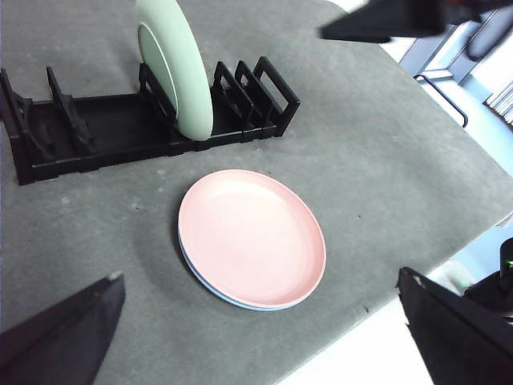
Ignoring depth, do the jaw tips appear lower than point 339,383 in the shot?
no
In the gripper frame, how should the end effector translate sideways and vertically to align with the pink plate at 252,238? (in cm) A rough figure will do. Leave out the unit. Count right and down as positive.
[-2, 16]
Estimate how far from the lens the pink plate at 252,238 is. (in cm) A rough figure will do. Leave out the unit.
49
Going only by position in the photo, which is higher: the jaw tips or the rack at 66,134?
the rack at 66,134
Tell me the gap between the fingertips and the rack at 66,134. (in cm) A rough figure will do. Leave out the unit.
45
